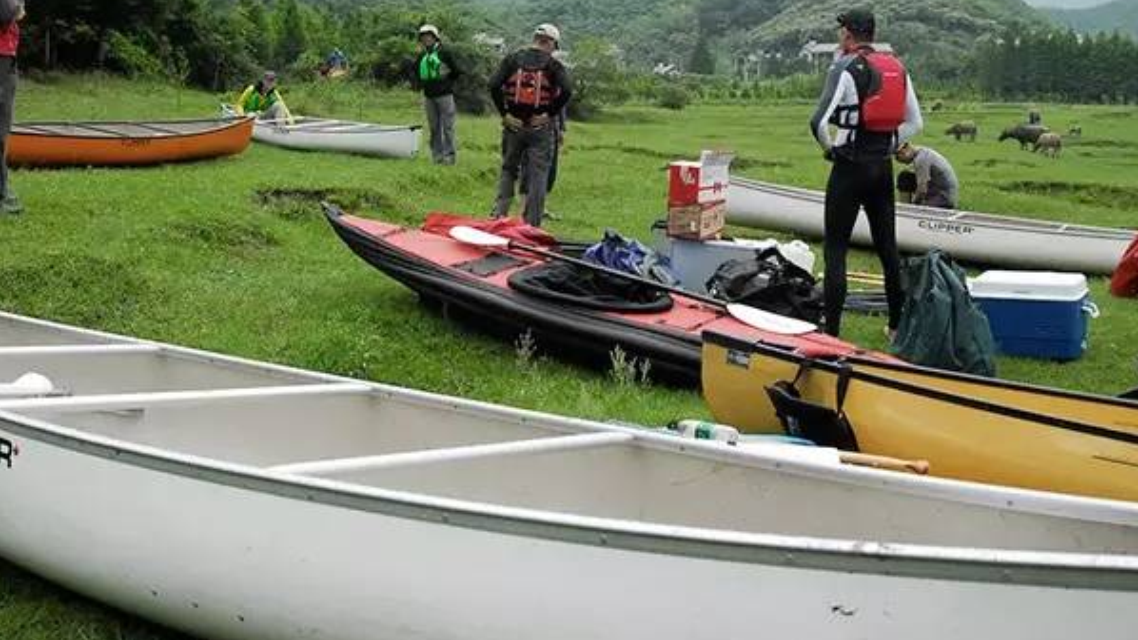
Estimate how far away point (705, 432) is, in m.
4.70
